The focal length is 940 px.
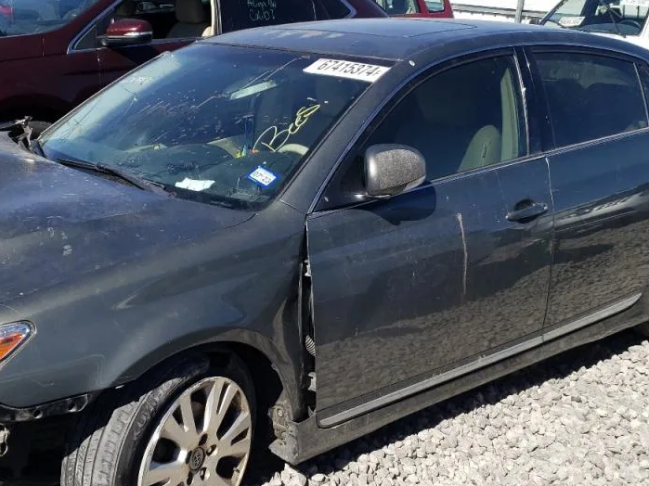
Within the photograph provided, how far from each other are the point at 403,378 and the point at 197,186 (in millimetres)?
1057

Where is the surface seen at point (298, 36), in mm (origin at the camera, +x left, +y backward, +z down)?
(114, -4085, -895)

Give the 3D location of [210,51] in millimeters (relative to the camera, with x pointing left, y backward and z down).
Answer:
(506, -4142, -848)

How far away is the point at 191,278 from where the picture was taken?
9.46 ft

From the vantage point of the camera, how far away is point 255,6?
22.7 ft

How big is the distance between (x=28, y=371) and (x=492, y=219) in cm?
193

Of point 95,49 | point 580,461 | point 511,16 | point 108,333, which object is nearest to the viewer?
point 108,333

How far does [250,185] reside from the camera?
3301 millimetres

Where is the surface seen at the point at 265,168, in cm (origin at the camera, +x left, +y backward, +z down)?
(21, -337, -27)

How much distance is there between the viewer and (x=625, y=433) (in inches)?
166

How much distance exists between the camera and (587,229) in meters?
4.15

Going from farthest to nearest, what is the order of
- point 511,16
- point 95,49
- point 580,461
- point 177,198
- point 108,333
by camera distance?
point 511,16 → point 95,49 → point 580,461 → point 177,198 → point 108,333

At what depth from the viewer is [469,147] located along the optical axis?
3.81 metres

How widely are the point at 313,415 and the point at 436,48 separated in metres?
1.54

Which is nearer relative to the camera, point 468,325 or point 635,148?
point 468,325

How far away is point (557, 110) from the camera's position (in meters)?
4.18

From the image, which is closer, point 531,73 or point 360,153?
point 360,153

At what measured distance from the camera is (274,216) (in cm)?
315

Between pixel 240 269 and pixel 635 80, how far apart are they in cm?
260

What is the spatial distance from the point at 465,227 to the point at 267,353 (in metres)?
0.99

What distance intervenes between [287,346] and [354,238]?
44 centimetres

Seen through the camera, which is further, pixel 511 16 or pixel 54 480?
pixel 511 16

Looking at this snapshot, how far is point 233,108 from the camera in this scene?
12.1 ft
